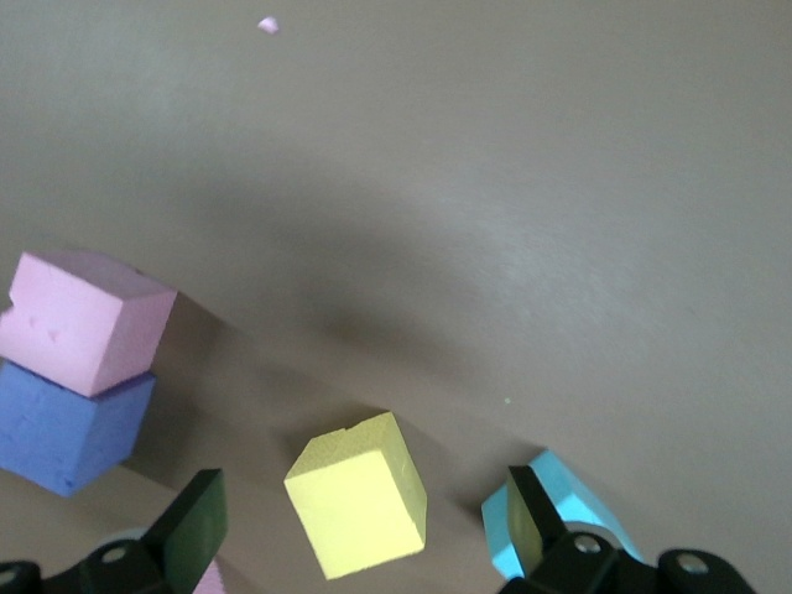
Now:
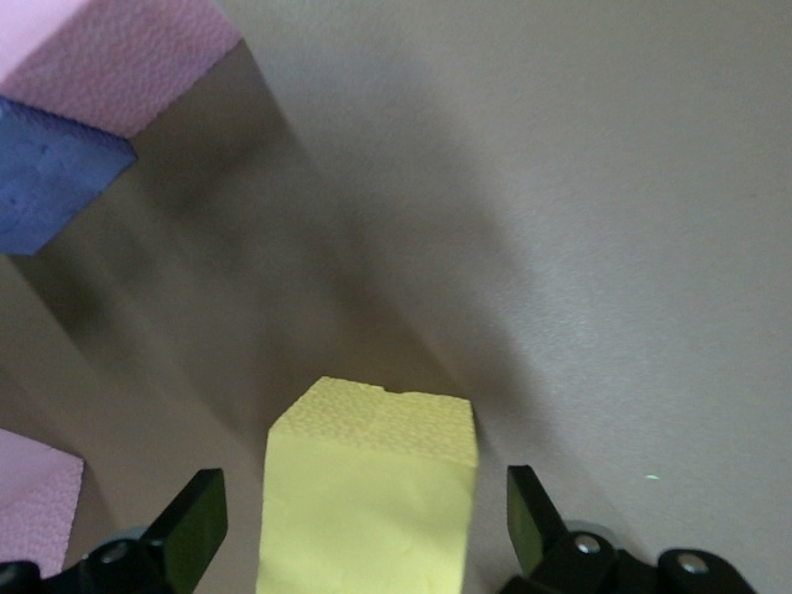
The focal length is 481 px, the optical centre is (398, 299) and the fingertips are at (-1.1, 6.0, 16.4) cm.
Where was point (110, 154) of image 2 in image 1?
[144, 385]
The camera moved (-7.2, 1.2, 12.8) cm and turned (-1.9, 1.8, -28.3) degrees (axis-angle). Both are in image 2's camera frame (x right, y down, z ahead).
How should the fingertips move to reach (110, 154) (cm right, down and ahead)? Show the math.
Same point in image 1: (144, 385)
Lens distortion: small
Corrected for the turn = (144, 385) rotated by (1.9, -1.8, 28.3) degrees = (118, 234)
Shift in y = 234 − 154 = 80 px
Pixels from centre = 234 − 299 = -65 px
Depth = (focal length × move down − pixels from centre × move ahead) ÷ shift = (481 × 1.2 − (-65) × 12.8) ÷ 80 = (577.2 − (-832)) ÷ 80 = 1409.2 ÷ 80 = 17.6 cm
Right of the camera ≈ -10.7 cm
Down from the camera ≈ -5.4 cm
Offset = (right, down, depth) − fingertips = (-10.7, -5.4, 17.6) − (-1.1, 6.0, 16.4) = (-9.6, -11.4, 1.2) cm
If I closed now, would that point be between the fingertips? no
